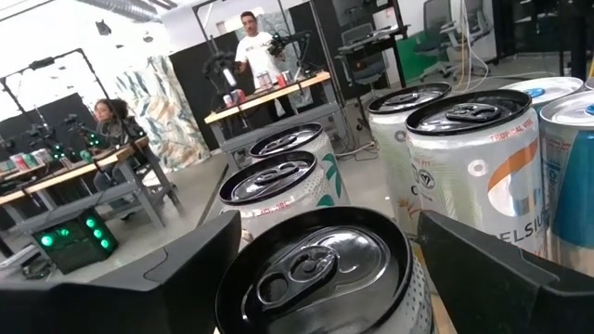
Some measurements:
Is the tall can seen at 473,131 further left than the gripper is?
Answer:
Nope.
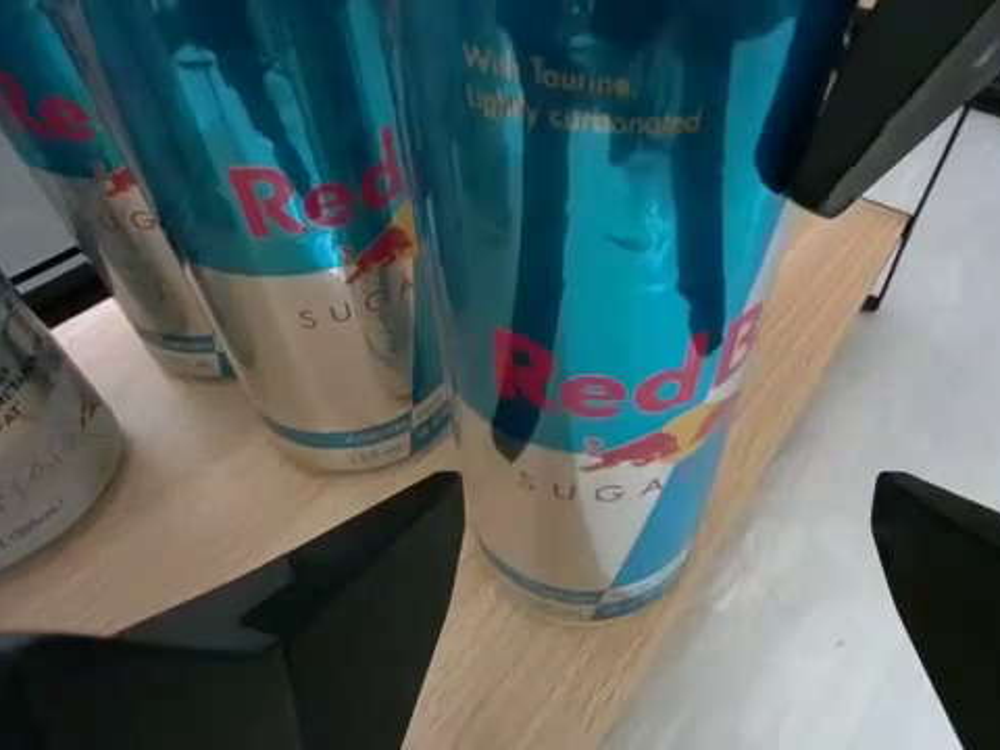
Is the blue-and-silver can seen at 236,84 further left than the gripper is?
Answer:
Yep.
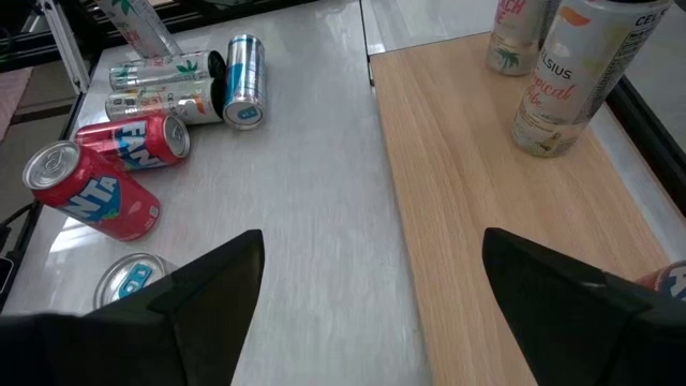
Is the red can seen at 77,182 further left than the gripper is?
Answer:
Yep.
